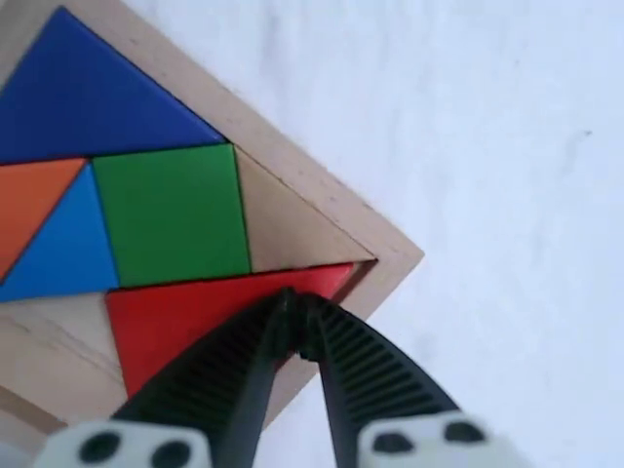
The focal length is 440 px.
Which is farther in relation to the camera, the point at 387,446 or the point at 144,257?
the point at 144,257

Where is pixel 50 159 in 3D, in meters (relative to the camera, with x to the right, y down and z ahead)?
(-0.067, -0.018, 0.116)

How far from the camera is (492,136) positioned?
0.419 feet

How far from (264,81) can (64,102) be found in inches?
2.00

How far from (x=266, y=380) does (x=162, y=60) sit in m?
0.085

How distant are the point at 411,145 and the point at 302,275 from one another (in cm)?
4.9

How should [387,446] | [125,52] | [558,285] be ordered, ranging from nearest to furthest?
[387,446] → [125,52] → [558,285]

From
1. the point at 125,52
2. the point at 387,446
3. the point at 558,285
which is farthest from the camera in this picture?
the point at 558,285

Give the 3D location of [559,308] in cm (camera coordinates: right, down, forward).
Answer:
(8.2, 2.6, 14.4)

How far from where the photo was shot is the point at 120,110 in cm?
11.3

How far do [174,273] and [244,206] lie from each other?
2.8 centimetres

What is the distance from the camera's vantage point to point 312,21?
4.60 inches

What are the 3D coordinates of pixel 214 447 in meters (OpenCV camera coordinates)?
(-0.016, 0.037, 0.075)

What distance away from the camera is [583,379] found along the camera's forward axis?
0.152 m

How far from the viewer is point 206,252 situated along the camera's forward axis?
0.124m

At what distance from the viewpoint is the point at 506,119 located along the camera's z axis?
127 millimetres

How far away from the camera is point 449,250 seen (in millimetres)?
136

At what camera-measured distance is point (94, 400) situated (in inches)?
5.54

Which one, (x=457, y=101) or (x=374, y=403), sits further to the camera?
(x=457, y=101)

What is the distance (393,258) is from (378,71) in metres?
0.053

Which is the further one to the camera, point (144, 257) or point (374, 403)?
point (144, 257)

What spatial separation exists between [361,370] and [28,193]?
0.314 feet

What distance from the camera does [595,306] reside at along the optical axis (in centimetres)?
14.5
